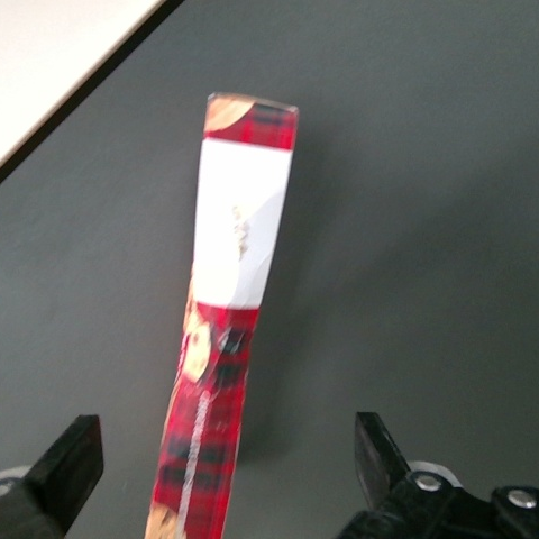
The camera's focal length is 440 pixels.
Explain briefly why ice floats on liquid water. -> Ice floats because it is less dense than liquid water.
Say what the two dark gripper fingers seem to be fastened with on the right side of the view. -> Metal screws or bolts
Tell me the gap between the fingertips and the box seen at <224, 337>. (Unit: cm) Round it. -> ~4 cm
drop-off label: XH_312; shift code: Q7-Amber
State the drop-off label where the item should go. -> XH_312
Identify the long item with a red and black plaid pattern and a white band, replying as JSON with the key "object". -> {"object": "long, narrow package"}
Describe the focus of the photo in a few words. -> Slightly soft and grainy
